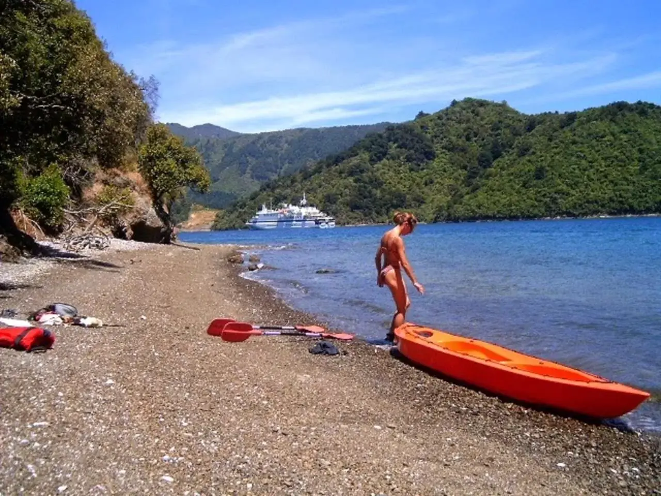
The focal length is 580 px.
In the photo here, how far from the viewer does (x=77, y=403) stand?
17.8ft

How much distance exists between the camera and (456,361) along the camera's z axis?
26.9 ft

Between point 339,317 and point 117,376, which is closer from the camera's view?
point 117,376

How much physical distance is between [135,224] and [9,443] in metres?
31.2

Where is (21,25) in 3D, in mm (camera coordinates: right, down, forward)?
(-7612, -5498, 14398)

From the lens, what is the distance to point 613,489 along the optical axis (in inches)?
197

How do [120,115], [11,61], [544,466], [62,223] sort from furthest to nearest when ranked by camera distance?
1. [62,223]
2. [120,115]
3. [11,61]
4. [544,466]

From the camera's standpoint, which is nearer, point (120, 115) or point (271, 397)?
point (271, 397)

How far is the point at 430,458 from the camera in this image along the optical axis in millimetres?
5309

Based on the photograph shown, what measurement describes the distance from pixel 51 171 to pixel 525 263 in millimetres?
21277

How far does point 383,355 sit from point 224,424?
15.5ft

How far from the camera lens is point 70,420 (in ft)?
16.4

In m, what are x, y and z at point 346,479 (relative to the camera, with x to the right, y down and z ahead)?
(0.13, 1.83, 4.61)

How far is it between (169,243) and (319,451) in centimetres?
3678

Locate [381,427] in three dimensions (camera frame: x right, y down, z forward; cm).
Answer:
(53, 187, 610)

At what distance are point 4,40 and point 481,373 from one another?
13.2 meters

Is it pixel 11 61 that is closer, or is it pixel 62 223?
pixel 11 61

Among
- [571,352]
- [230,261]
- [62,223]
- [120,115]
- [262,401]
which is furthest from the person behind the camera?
[230,261]

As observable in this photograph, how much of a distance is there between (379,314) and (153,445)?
33.6 feet

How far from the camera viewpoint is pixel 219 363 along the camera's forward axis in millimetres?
8070

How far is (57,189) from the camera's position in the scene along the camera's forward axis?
21.1 metres

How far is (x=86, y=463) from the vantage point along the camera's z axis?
429 centimetres

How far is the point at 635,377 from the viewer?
28.3ft
